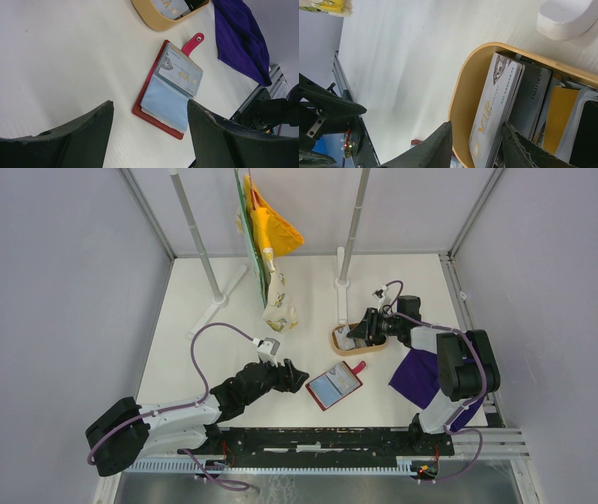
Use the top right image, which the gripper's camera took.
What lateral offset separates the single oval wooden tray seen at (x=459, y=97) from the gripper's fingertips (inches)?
left 0.6 in
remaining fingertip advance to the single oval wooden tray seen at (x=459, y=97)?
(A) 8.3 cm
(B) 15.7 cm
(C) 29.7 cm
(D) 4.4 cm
D
